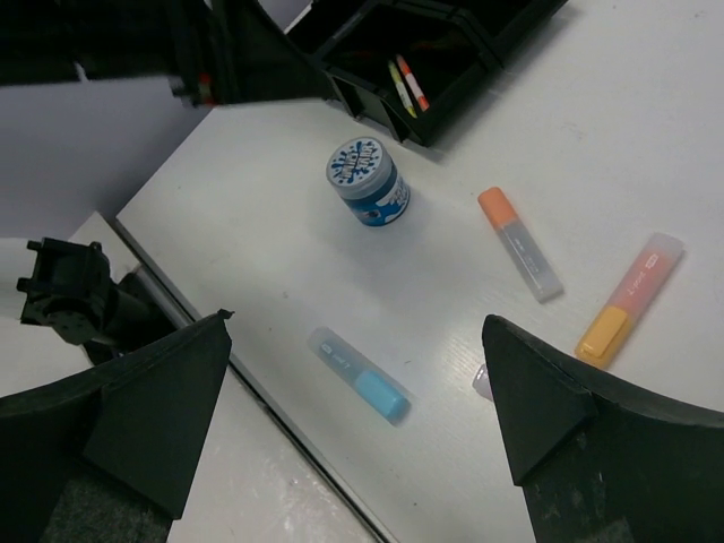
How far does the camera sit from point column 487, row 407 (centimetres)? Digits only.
34.6
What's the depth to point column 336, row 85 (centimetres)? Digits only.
51.7
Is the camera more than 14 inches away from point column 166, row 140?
Yes.
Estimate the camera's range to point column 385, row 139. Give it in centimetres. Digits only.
53.0
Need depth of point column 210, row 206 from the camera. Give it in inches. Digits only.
24.1
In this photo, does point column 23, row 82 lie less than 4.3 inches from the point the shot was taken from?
No.
